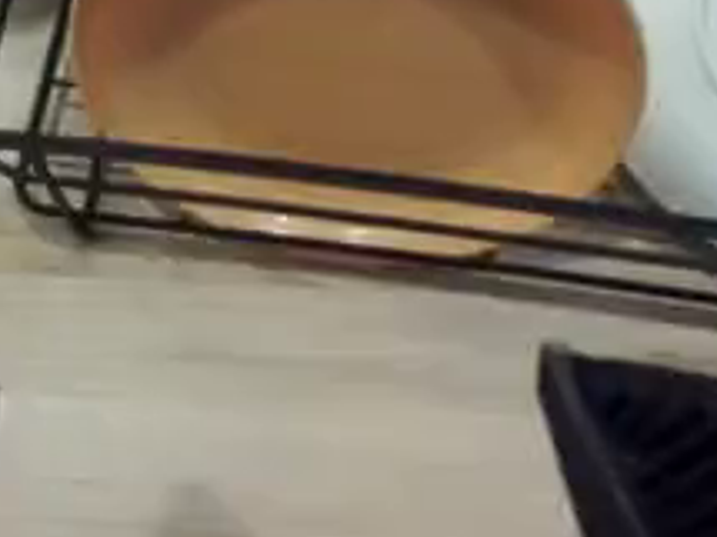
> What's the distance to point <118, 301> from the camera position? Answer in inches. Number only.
17.6
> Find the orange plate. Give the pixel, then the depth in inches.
<355, 35>, 15.3 in
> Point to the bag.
Not visible
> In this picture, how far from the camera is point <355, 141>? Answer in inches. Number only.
16.7
